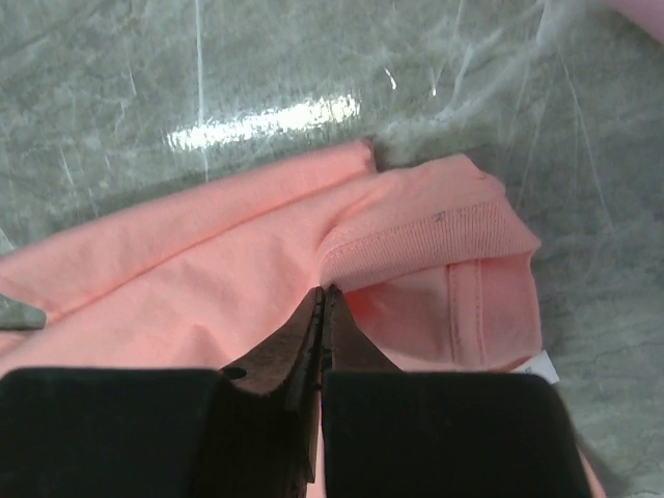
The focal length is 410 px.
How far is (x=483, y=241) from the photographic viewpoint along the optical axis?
0.131m

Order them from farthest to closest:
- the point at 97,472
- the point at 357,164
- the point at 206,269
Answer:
the point at 206,269 → the point at 357,164 → the point at 97,472

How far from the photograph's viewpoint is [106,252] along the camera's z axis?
0.182 meters

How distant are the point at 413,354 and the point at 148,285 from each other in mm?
122

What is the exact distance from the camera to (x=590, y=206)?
136 mm

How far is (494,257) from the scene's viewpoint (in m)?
0.137

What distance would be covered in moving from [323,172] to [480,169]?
2.21 inches

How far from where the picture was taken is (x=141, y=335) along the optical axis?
0.650 feet

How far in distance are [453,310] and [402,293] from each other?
1.9cm

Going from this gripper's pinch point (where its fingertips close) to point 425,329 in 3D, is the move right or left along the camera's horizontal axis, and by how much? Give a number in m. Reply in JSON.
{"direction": "right", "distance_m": 0.036}

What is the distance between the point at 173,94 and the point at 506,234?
136 mm

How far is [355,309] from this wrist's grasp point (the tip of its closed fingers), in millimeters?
12

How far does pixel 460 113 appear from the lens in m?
0.137

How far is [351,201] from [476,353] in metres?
0.070

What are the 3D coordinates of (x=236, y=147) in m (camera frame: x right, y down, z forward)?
(-0.042, -0.040, 0.163)

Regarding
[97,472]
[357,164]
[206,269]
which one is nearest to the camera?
[97,472]

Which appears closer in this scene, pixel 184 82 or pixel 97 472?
pixel 97 472

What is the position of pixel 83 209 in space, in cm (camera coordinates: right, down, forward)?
(-12.4, -1.8, 19.5)

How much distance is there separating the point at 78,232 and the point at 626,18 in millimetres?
218

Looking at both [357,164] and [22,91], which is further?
[22,91]

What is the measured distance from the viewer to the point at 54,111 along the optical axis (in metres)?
0.180

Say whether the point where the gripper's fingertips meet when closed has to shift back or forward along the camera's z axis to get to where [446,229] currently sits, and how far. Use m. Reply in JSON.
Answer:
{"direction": "back", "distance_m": 0.019}

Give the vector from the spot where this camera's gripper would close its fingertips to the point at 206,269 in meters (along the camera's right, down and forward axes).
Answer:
(-0.053, -0.009, 0.028)

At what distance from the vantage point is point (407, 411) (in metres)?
0.032

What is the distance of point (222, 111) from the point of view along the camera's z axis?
0.522ft

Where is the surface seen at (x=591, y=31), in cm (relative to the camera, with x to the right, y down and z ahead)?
(7.5, -6.4, 12.0)

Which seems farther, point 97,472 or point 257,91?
point 257,91
